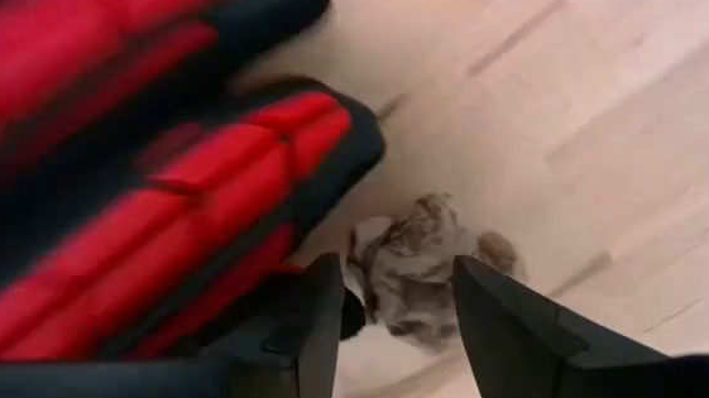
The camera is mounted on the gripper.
The red glove at (145, 212) appears at a camera distance of 6.2 centimetres.
The estimated depth of the point at (90, 87) from the camera is 6.9 centimetres.
distance from the red glove at (145, 212) to the point at (15, 248) is roughly 2.3 centimetres
